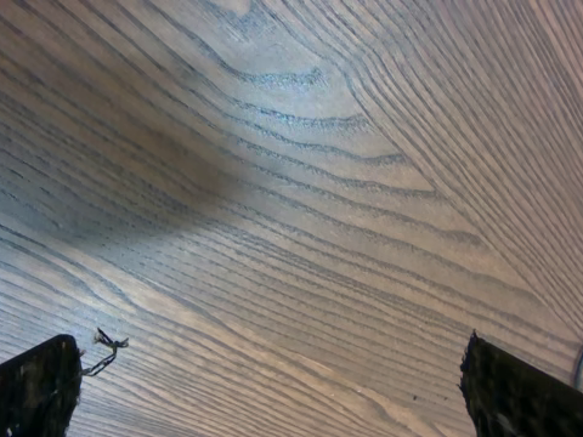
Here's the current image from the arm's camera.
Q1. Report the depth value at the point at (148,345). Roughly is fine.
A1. 0.19 metres

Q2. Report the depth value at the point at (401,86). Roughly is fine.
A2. 0.18 metres

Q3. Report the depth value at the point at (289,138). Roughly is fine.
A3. 0.18 metres

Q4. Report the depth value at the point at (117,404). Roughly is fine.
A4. 0.20 metres

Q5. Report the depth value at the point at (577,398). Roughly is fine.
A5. 0.07 metres

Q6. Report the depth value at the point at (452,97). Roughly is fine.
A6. 0.20 metres

